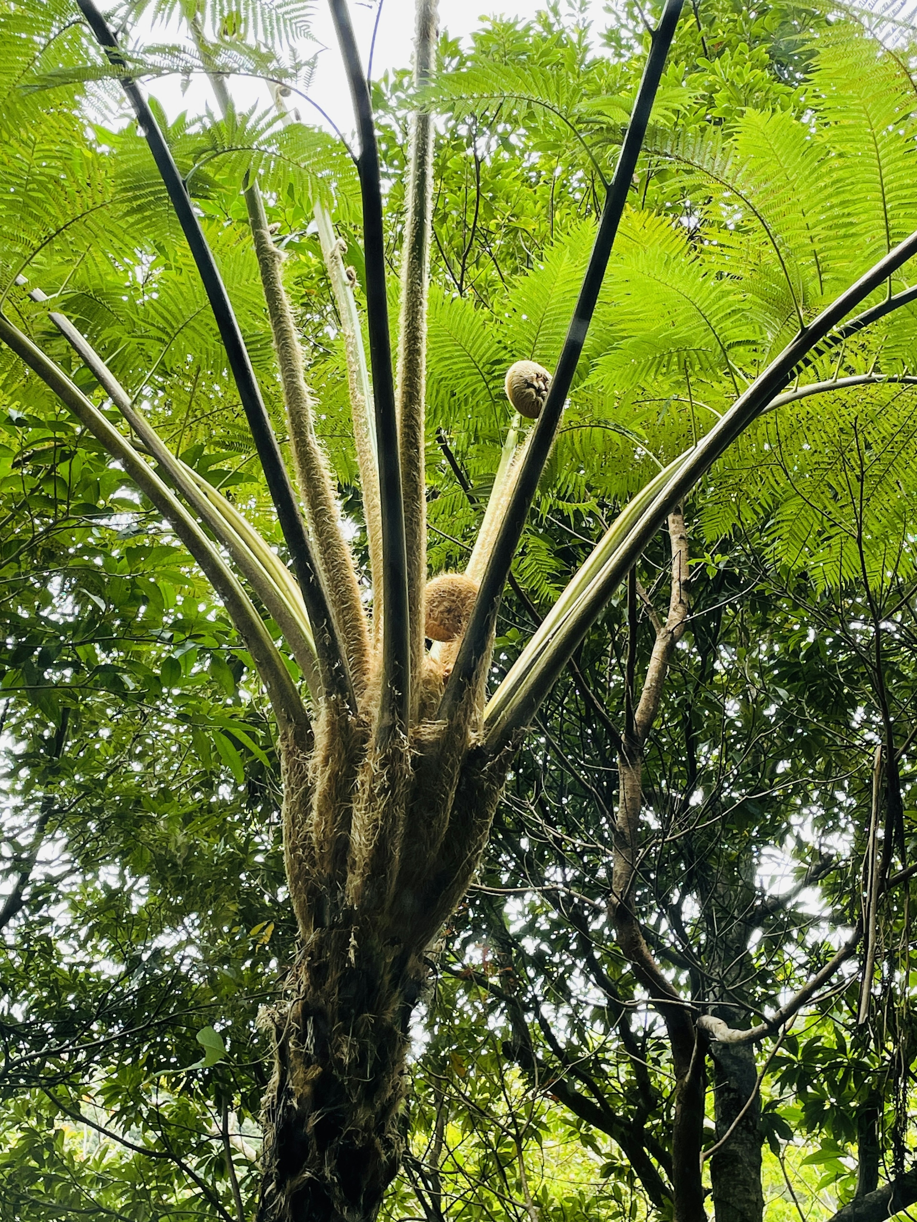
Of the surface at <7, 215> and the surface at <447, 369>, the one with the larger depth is the surface at <447, 369>.
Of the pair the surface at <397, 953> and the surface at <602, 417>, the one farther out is the surface at <602, 417>.
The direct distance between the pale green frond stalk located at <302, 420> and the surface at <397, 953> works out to 0.91 m.
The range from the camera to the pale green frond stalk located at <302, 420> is 2.15 m.
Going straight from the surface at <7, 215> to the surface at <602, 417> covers 1.25 m.
